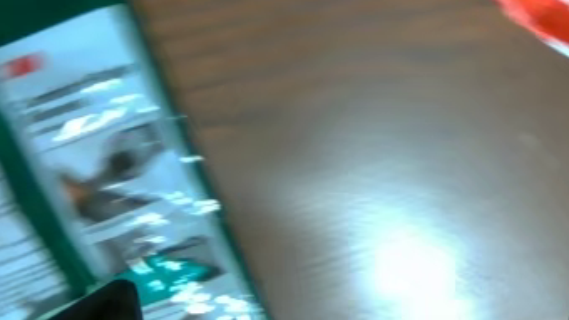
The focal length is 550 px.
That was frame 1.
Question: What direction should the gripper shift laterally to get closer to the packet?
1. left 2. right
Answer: 1. left

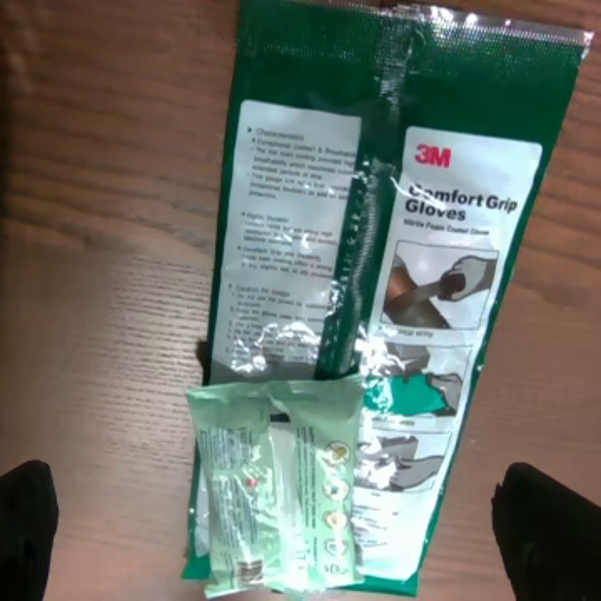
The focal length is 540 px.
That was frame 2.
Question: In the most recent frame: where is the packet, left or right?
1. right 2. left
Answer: 1. right

